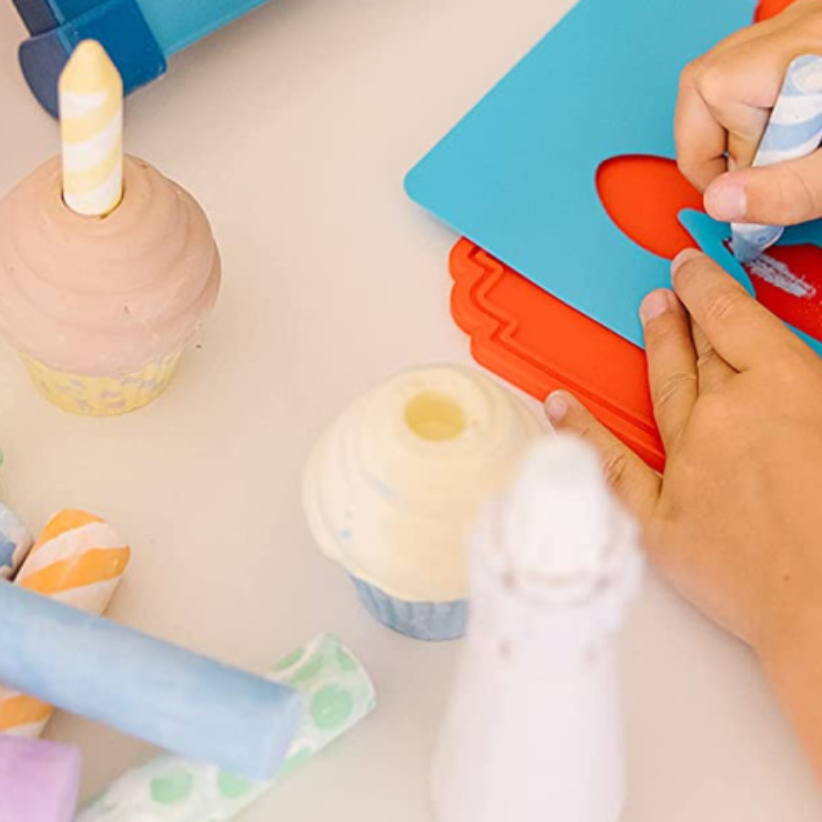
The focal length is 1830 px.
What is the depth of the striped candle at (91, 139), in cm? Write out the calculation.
Edges: (91, 39), (91, 218)
Actual span ≈ 5.1 cm
Apparent span = 218 - 39 = 179 px
Distance from the camera = focal length · actual span / apparent span = 1830 · 5.1 / 179 = 52.1 cm
